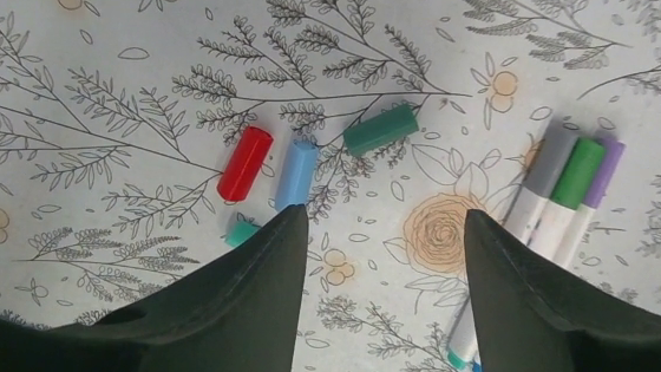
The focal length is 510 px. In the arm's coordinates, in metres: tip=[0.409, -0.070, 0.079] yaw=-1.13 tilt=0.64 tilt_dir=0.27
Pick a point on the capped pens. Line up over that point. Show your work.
Capped pens: pixel (569, 183)
Going straight down, the gripper lands at: (371, 158)
Offset right in the picture ≈ 0.084 m
Offset up in the picture ≈ -0.010 m
Picture right, in the arm's axes = (cos(yaw), sin(yaw)) = (cos(-1.13), sin(-1.13)) = (0.427, -0.904)
Picture up, in the arm's axes = (-sin(yaw), cos(yaw)) = (0.904, 0.427)
Move = offset right * picture right + offset up * picture up = 0.084 * (0.427, -0.904) + (-0.010) * (0.904, 0.427) = (0.027, -0.080) m
Target = tip + move = (0.409, -0.070) + (0.027, -0.080) = (0.436, -0.150) m
Distance to move = sqrt(0.027^2 + (-0.080)^2) = 0.084 m
Lined up to begin with (within 0.02 m)? 0.084 >= 0.02, so no
